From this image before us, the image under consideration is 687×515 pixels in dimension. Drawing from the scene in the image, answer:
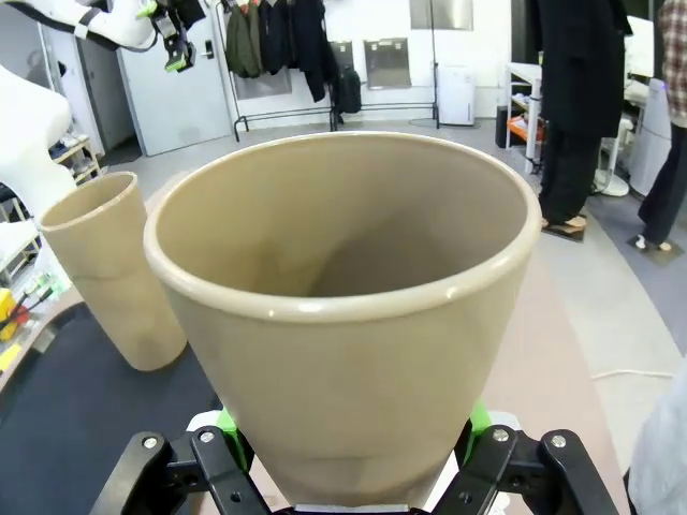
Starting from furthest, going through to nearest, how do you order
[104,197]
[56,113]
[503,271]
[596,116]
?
[596,116], [56,113], [104,197], [503,271]

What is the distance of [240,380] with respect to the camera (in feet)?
0.23

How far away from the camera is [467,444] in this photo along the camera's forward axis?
106 millimetres

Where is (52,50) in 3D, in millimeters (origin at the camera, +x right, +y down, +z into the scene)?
(-2511, -1865, 2252)

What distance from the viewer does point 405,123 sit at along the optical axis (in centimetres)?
365.8

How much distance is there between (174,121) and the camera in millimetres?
3703

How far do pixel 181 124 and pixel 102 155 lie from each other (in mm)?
1312

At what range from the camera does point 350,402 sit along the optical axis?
0.07 m

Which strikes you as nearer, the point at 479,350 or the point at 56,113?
the point at 479,350

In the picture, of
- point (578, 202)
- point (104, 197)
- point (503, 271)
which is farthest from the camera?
point (578, 202)

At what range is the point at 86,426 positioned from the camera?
0.26 metres

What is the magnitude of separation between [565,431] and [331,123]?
3783 mm

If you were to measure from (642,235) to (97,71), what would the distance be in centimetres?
552.1

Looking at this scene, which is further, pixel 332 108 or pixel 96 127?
pixel 96 127

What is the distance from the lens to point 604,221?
1.92m

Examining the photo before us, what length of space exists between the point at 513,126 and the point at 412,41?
142.8 centimetres

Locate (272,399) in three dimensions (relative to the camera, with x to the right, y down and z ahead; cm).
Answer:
(-1.4, 2.5, 6.9)

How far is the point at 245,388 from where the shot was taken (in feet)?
0.23

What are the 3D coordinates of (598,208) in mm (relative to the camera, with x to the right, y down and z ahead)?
(1567, -371, 2039)

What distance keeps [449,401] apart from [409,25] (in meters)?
3.95

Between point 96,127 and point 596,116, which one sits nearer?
point 596,116

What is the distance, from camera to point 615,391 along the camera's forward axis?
1093mm

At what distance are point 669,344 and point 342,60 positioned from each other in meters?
3.51
